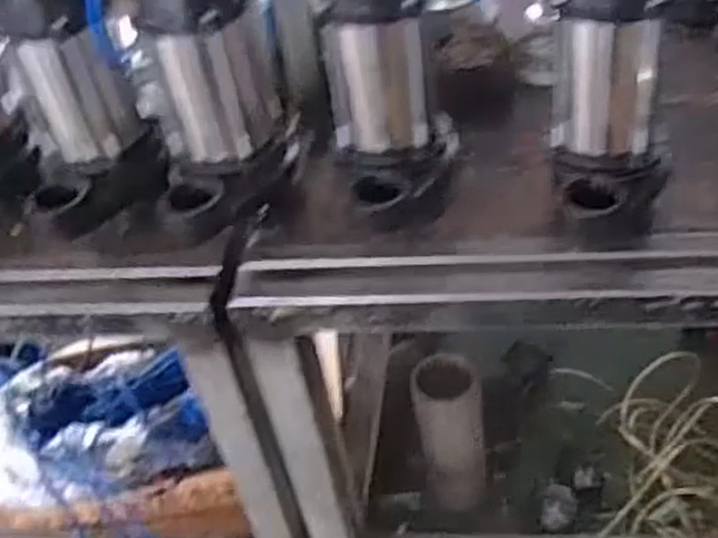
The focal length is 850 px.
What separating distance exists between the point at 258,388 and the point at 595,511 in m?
0.798

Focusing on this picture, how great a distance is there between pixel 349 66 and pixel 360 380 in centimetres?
84.0

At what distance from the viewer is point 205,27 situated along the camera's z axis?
93.3cm

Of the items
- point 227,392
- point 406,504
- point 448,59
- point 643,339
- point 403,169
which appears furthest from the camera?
point 643,339

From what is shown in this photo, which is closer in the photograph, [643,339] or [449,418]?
[449,418]

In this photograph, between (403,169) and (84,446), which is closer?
(403,169)

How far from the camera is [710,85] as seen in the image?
1248 mm

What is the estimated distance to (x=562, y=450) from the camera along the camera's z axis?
1661 mm

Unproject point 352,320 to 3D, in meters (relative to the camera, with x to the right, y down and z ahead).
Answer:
(-0.006, 0.062, 1.039)

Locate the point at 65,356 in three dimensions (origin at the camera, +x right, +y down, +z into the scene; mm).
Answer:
(-587, 176, 1767)

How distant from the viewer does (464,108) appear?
127.6cm

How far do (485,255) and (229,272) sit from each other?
0.315 meters

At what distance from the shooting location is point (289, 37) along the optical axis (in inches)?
48.36

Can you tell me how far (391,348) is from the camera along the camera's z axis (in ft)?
6.134

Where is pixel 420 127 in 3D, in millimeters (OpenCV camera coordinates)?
(74, -169, 1000)

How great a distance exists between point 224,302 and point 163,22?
32.7 cm

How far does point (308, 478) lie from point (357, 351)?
0.562 m

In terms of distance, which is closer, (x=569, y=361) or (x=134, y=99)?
(x=134, y=99)

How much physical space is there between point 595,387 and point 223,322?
3.409 ft

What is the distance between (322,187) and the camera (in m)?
1.170

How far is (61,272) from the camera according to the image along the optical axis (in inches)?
47.55

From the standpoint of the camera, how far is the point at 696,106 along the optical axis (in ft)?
4.026

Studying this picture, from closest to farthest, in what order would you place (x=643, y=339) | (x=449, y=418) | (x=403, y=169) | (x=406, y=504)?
(x=403, y=169) < (x=449, y=418) < (x=406, y=504) < (x=643, y=339)
